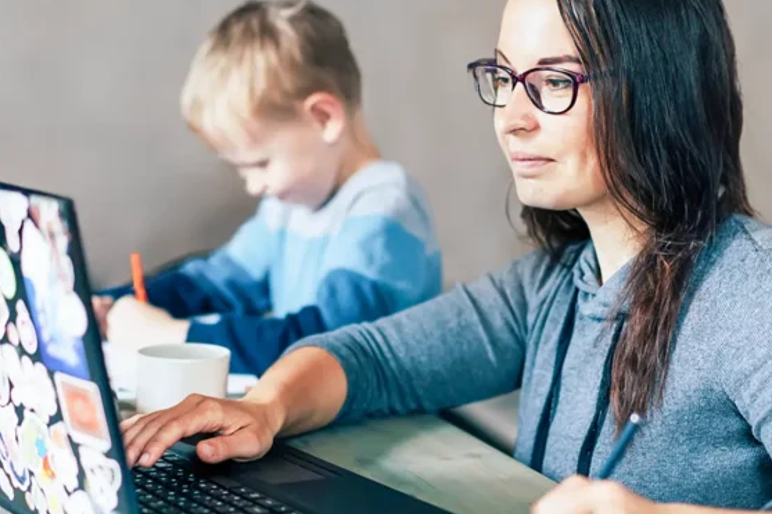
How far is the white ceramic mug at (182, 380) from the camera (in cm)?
118.0
